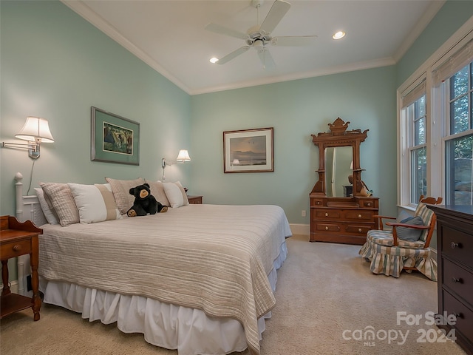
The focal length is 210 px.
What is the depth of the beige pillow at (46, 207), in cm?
194.5
